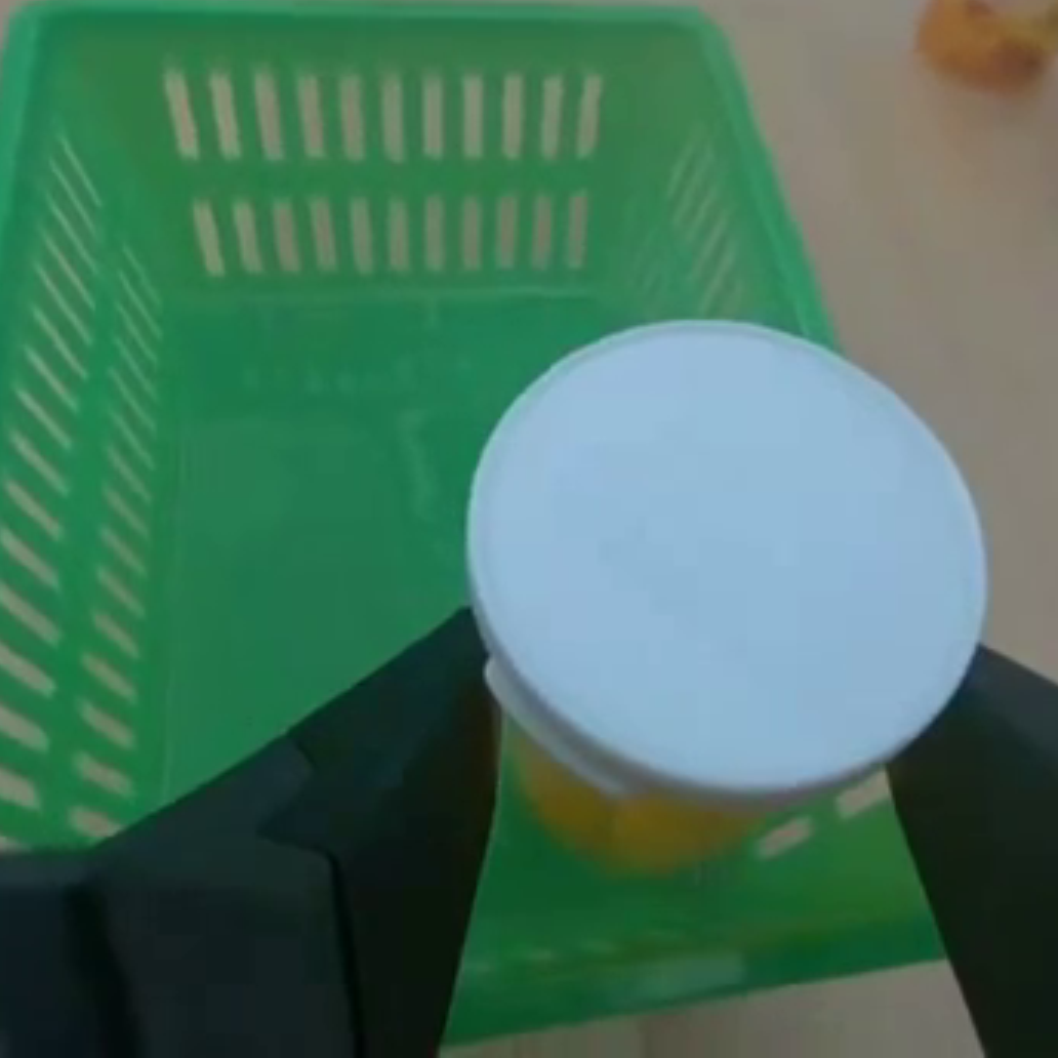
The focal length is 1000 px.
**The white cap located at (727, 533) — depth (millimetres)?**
87 mm

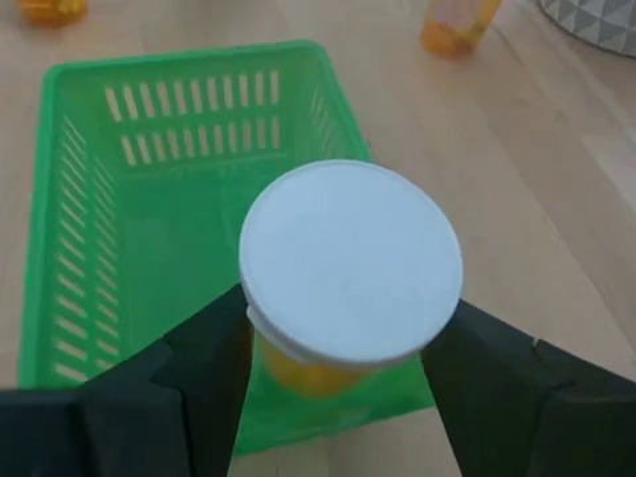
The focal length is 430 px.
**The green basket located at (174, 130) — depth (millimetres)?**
196 mm

